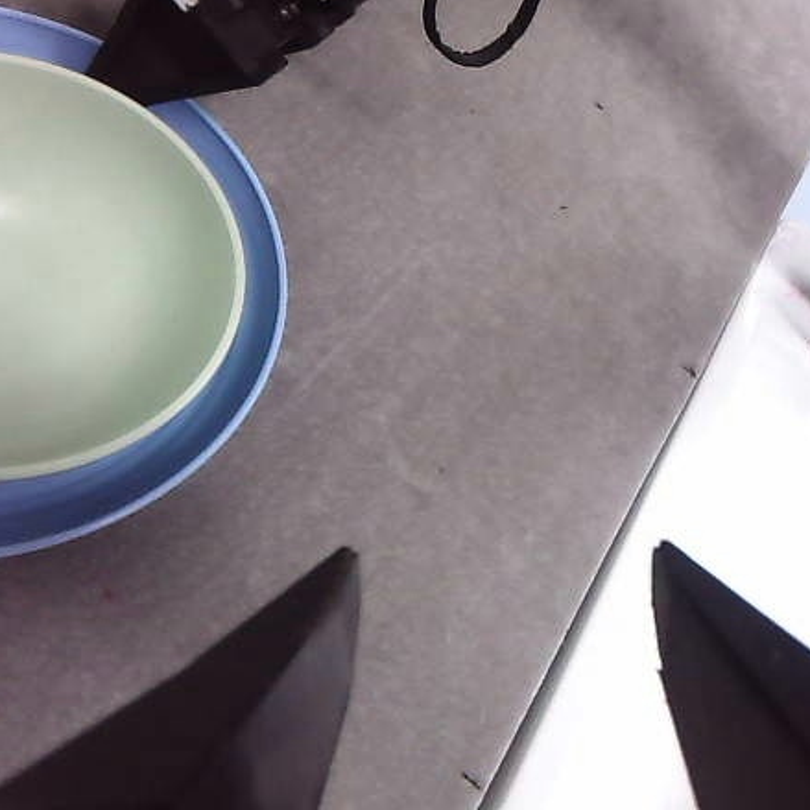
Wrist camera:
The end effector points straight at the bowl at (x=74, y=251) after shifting 15.9 cm left and 0.3 cm up.
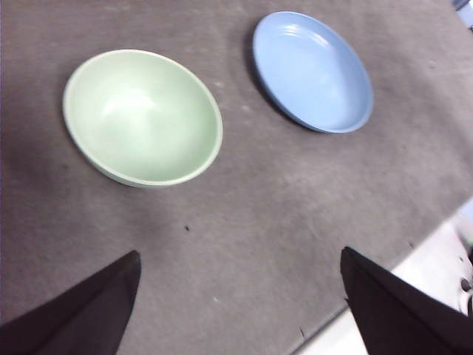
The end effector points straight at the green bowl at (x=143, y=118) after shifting 10.5 cm left and 0.5 cm up.
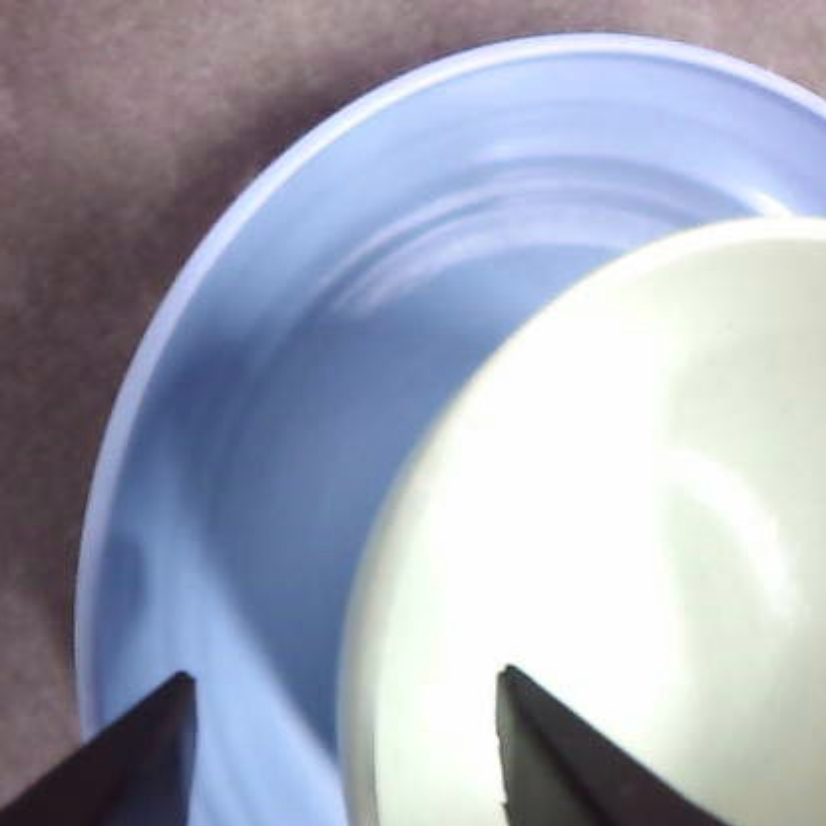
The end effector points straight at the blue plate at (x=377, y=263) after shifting 0.4 cm right and 5.0 cm up.
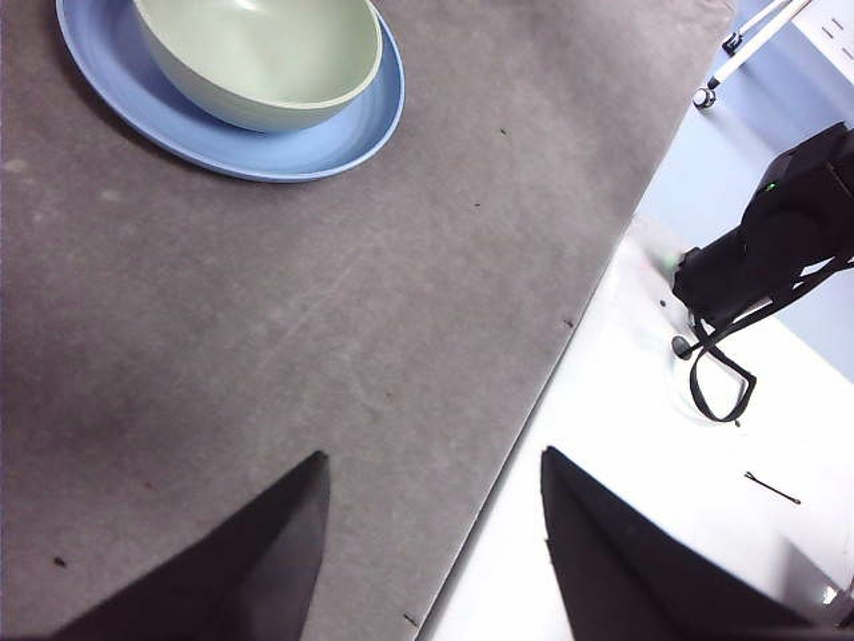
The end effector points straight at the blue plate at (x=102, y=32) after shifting 18.9 cm left and 10.3 cm up.
